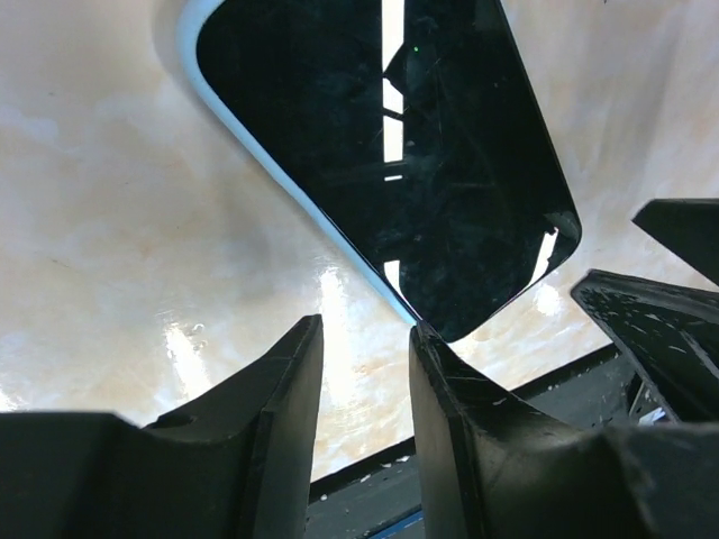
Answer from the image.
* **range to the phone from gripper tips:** 7.0cm
